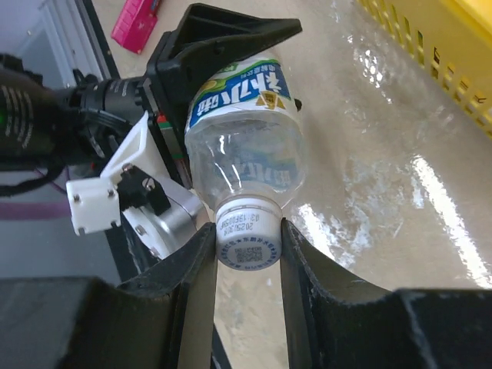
Q1. How big is the gap between the gripper tips and the bottle located at <244, 142>?
Options: 19 mm | 41 mm | 88 mm
A1. 41 mm

Q2. how far is the white cap located at <248, 221> away from the gripper tips
Options: 23 mm | 39 mm
A2. 23 mm

Q3. how far is the hand from the yellow basket located at <444, 34> at the finger tips
Options: 160 mm | 73 mm | 351 mm | 770 mm
A3. 160 mm

